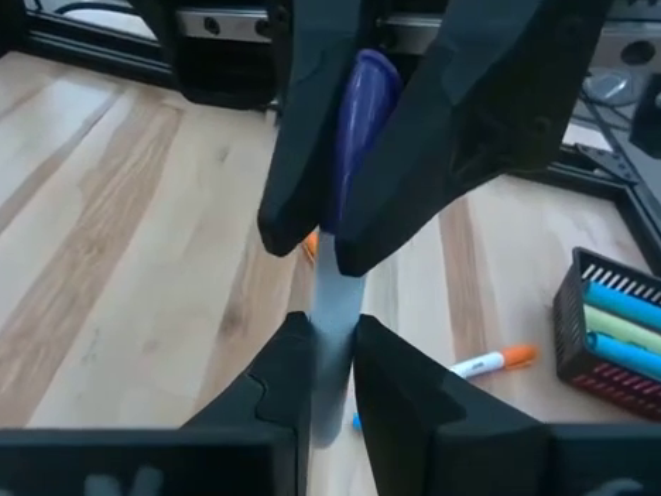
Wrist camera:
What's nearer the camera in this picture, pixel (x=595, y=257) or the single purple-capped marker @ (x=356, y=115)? the single purple-capped marker @ (x=356, y=115)
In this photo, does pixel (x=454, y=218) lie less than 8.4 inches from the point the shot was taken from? no
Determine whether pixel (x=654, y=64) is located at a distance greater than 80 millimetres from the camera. yes
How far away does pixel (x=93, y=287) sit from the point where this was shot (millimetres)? 309 millimetres
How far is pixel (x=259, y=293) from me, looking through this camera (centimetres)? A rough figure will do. 34 centimetres
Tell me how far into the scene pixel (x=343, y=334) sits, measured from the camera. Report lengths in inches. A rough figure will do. 4 inches
